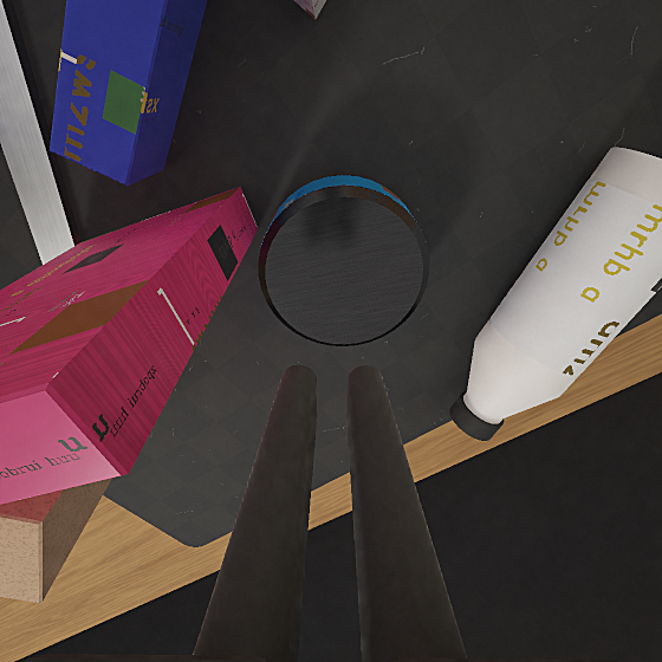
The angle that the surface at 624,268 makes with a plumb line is 71°.
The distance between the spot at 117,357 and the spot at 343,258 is 5 inches.
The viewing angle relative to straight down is 31°.
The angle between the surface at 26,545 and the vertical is 90°.
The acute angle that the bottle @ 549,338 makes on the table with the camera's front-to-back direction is 23°.
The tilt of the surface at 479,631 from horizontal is 90°.
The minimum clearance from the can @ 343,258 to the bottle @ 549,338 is 2 inches.
